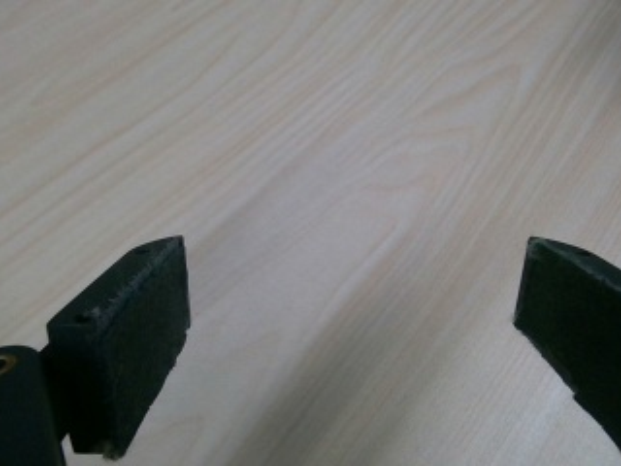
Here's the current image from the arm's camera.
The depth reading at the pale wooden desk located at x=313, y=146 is 21 centimeters.
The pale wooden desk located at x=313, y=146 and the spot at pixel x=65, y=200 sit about 12 centimeters from each other.
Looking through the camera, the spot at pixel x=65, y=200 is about 20 centimeters away.
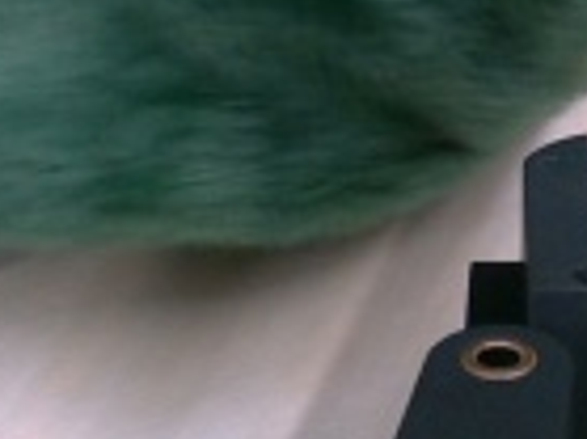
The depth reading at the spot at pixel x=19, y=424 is 14 centimeters.
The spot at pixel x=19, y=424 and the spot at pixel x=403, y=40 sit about 8 centimeters from each other.
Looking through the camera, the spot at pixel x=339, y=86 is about 11 centimeters away.
